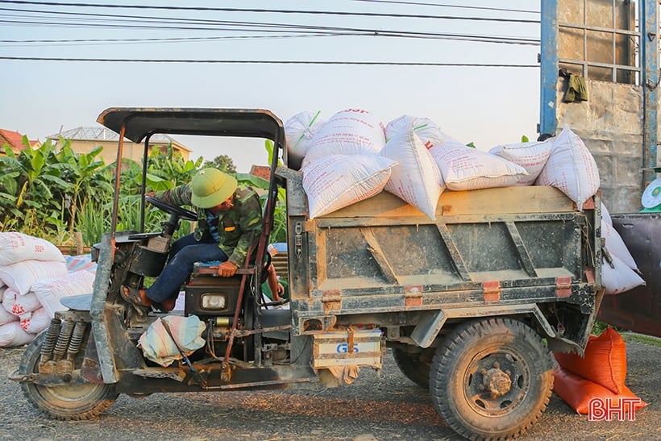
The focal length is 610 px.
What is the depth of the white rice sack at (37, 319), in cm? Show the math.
Edge pixels: (23, 330), (47, 315)
True span: about 31.0 cm
Span in pixels = sqrt((47 - 23)^2 + (330 - 315)^2) = 28 px
Distance from the camera = focal length * true span / span in pixels = 610 * 31.0 / 28 = 675.4 cm
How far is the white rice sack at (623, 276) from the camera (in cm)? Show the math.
Edge pixels: (601, 281), (645, 281)
True span: about 32.9 cm
Span in pixels = 645 - 601 = 44 px
Distance from the camera = focal length * true span / span in pixels = 610 * 32.9 / 44 = 456.1 cm
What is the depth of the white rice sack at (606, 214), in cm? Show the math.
Edge pixels: (601, 203), (612, 225)
True span: about 20.7 cm
Span in pixels = sqrt((612 - 601)^2 + (225 - 203)^2) = 25 px
Distance from the camera = focal length * true span / span in pixels = 610 * 20.7 / 25 = 505.1 cm
